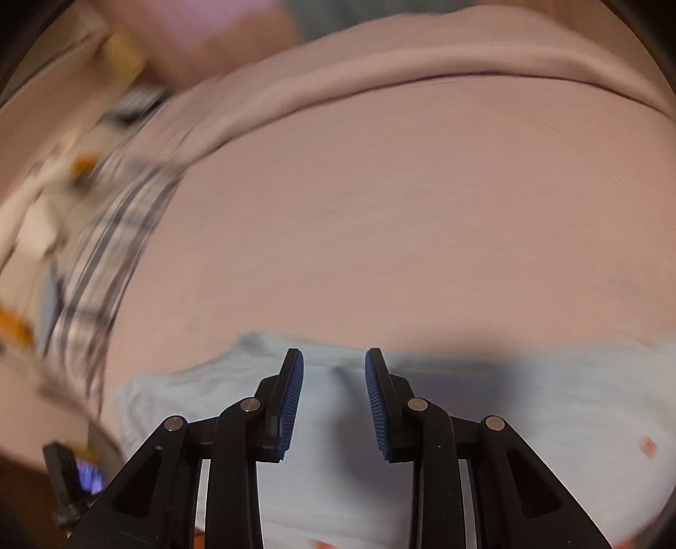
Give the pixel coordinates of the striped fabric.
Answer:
(106, 237)

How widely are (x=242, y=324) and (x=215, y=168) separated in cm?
48.1

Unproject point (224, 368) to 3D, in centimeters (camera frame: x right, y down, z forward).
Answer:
(-10.4, 7.3, 21.9)

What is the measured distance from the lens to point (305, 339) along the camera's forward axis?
0.222 m

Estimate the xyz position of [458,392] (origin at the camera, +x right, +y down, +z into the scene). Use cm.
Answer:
(7.7, 6.5, 14.5)

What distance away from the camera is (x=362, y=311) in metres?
0.214

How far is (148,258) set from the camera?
1.593 ft

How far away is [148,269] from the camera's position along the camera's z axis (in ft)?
1.506

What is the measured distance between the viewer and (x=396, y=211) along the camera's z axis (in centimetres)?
24.9

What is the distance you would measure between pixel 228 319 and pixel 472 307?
0.807ft

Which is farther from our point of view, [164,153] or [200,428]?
[164,153]

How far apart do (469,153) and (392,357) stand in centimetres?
24.6

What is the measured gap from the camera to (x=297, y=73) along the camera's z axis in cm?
49.6

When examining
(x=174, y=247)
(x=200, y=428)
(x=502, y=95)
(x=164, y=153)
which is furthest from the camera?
(x=164, y=153)

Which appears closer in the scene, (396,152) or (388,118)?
(396,152)

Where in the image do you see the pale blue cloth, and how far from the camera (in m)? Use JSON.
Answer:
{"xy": [507, 401], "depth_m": 0.134}

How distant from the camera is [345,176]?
31.0 cm

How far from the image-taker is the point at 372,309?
0.211 metres

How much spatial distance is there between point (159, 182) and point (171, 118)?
1.052 ft
